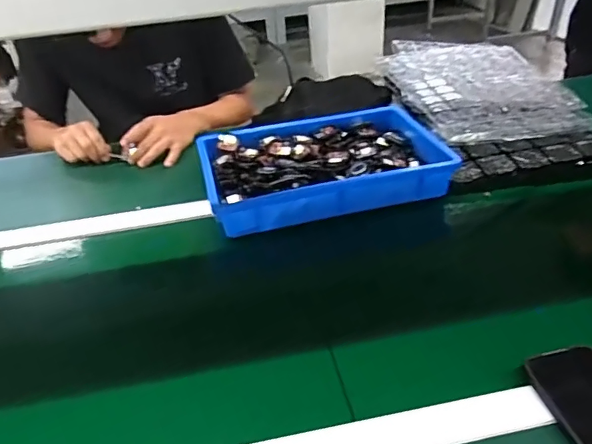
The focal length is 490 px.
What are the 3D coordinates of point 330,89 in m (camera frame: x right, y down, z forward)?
(0.066, -0.253, 0.954)

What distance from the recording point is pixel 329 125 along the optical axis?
2.902 ft

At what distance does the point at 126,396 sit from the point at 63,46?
87.2cm

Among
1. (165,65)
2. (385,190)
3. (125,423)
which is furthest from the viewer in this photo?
(165,65)

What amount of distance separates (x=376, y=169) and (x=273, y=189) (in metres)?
0.157

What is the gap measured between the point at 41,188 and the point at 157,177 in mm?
227

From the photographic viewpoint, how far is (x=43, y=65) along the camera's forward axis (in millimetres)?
1067

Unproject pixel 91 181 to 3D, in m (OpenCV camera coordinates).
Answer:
(-0.387, -0.077, 0.925)

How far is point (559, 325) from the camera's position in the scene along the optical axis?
58.2 centimetres

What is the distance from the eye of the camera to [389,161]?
0.736m

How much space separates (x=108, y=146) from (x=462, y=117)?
24.92 inches

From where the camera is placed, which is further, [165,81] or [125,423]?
[165,81]

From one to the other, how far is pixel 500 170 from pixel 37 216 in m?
0.794

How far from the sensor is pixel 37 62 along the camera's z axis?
106.0 cm

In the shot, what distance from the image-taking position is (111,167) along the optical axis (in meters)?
0.934

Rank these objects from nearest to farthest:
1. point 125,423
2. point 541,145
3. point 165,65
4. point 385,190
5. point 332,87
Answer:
point 125,423 < point 385,190 < point 541,145 < point 332,87 < point 165,65

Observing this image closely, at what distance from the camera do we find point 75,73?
1090 mm

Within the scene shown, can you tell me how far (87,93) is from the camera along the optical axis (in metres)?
1.115

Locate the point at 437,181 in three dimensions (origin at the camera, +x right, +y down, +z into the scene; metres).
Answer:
(0.209, -0.060, 0.733)

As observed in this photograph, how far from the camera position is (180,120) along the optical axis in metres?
0.983

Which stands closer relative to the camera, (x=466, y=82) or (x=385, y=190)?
(x=385, y=190)

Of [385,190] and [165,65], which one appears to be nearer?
[385,190]

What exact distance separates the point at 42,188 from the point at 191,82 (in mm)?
414
